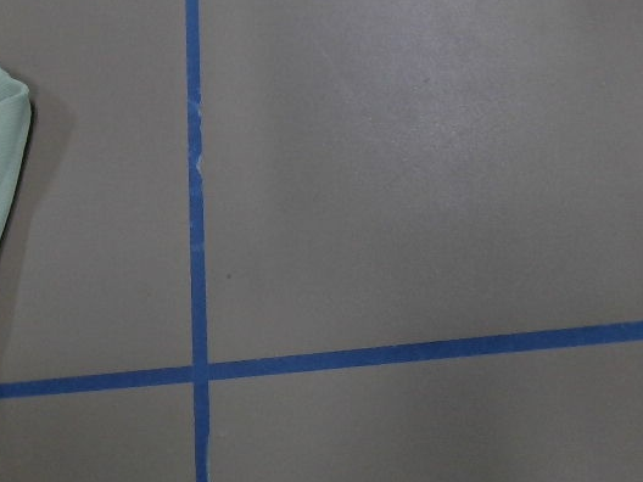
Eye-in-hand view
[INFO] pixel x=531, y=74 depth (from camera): 34.2 cm
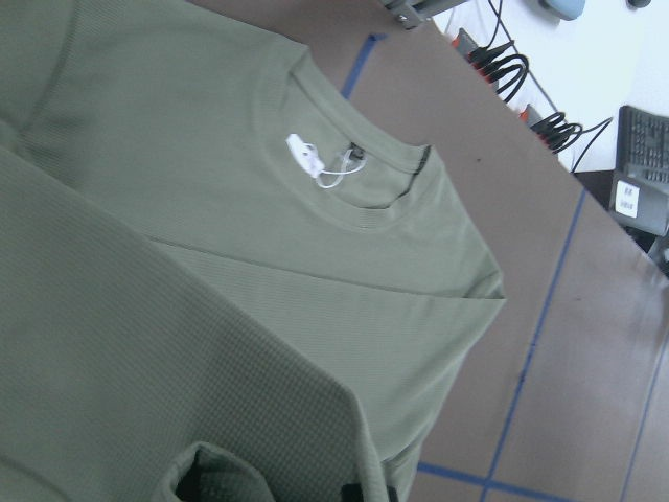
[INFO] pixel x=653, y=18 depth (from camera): 103.6 cm
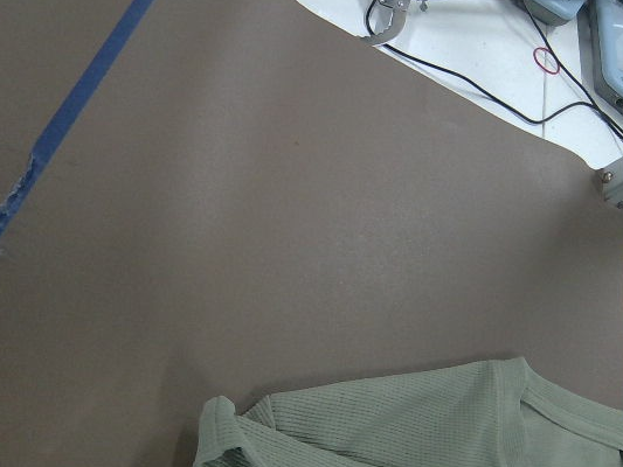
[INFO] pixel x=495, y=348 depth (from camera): 33.5 cm
